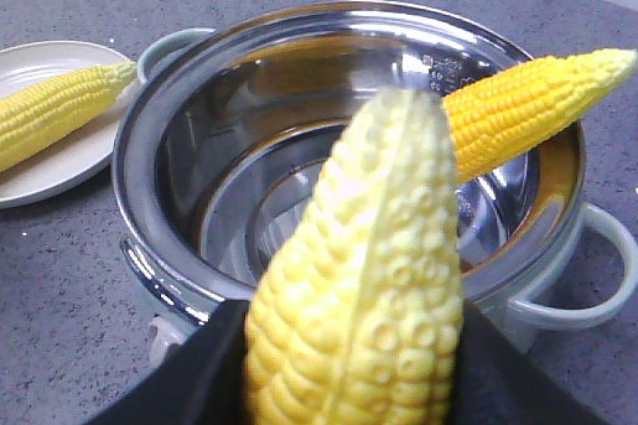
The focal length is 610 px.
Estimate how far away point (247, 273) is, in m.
0.370
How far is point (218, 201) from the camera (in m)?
0.373
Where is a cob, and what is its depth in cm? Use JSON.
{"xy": [25, 122], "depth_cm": 47.1}
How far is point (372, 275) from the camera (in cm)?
9.2
